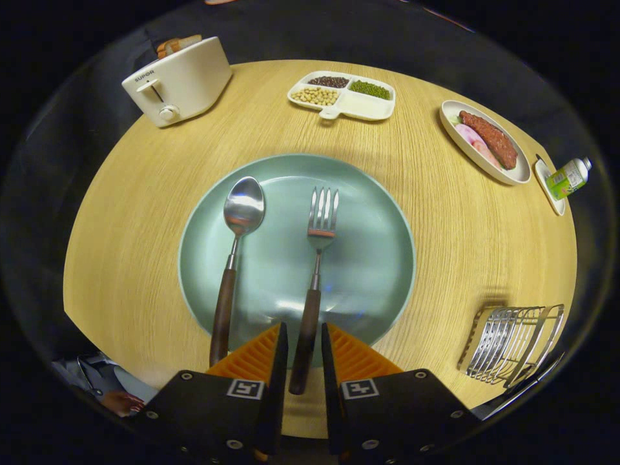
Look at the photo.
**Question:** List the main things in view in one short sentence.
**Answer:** A toaster, a divided dish of beans, a plate of meat, a small bottle, a wire rack, and a large plate with a spoon and fork are in view.

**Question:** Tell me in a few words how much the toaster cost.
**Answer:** Can't tell from the photo.

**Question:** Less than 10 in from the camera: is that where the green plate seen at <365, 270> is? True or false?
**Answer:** true

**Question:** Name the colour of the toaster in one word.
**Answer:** White

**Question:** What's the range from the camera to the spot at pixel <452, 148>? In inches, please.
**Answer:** 9.4 in

